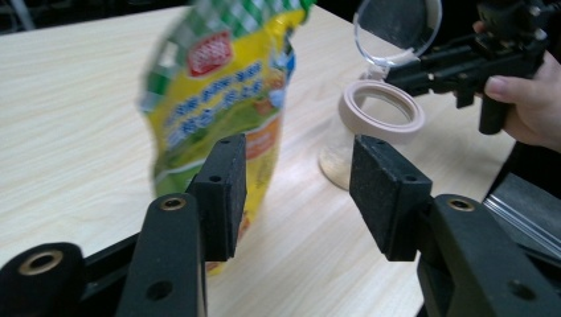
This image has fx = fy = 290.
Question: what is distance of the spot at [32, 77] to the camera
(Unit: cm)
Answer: 35.4 cm

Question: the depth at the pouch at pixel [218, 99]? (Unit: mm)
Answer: 141 mm

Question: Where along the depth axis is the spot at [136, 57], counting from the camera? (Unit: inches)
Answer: 16.6 in

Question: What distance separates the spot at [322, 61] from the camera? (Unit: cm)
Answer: 50.4 cm

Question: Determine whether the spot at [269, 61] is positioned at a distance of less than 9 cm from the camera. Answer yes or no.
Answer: no

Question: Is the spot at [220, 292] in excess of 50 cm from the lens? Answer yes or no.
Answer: no

